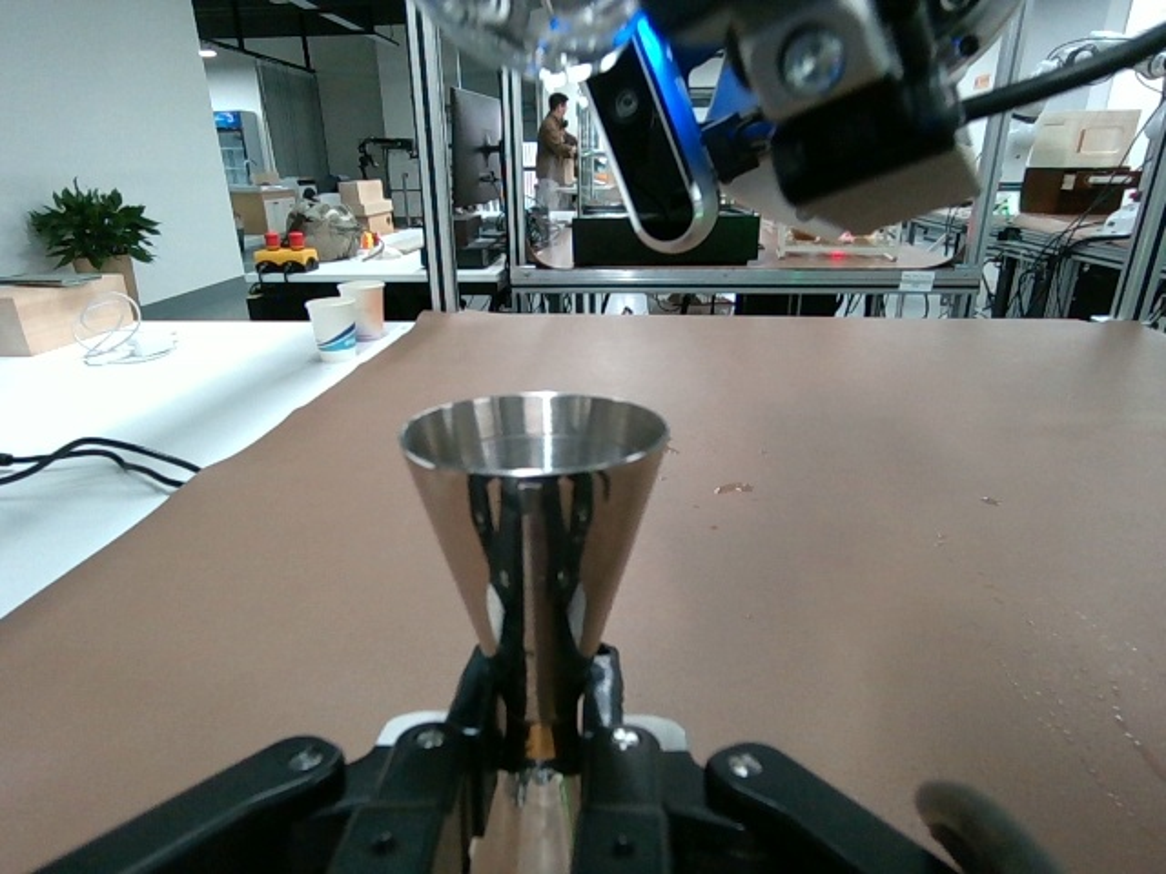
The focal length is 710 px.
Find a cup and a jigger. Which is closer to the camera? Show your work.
Cup: pixel (367, 292), depth ≈ 111.2 cm
Jigger: pixel (536, 481), depth ≈ 10.3 cm
Depths: 10.3 < 111.2
Closer: jigger
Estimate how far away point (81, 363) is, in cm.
103.2
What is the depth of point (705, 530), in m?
0.527
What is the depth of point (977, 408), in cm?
77.2
